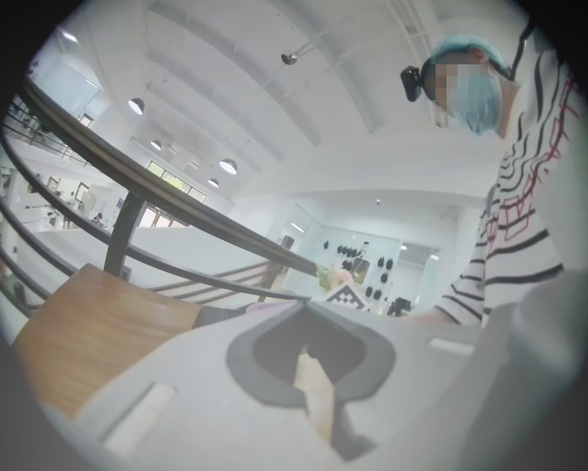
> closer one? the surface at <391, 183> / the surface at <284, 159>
the surface at <391, 183>
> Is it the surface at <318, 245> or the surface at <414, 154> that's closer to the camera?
the surface at <414, 154>
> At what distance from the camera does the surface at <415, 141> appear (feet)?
6.6 feet
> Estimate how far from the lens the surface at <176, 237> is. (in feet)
5.1 feet
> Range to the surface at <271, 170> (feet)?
16.9 feet
